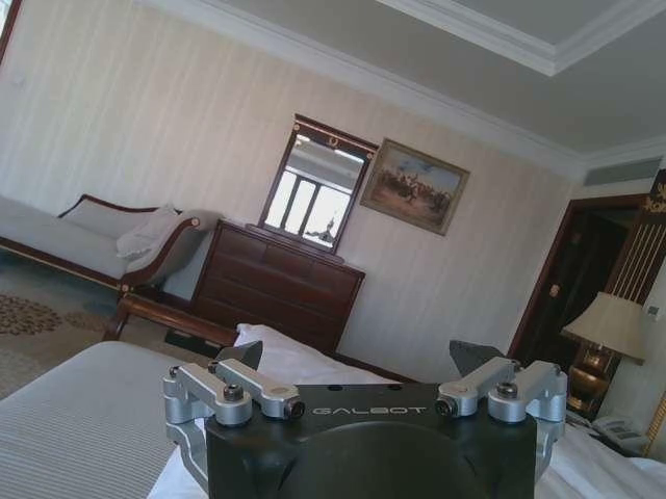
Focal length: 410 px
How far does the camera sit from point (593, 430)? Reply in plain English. The picture puts point (593, 430) at a depth of 207 cm.
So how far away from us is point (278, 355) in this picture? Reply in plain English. The estimated depth of point (278, 355) from the camera is 139 cm.
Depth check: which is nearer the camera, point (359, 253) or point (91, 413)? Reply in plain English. Looking at point (359, 253) and point (91, 413), what sits nearer the lens is point (91, 413).
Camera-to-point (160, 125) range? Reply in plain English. From the viewpoint of this photo, point (160, 125) is 333 cm away.
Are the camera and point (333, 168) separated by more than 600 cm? nope
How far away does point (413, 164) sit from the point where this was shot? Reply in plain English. The distance between the lens and point (413, 164) is 349 cm.
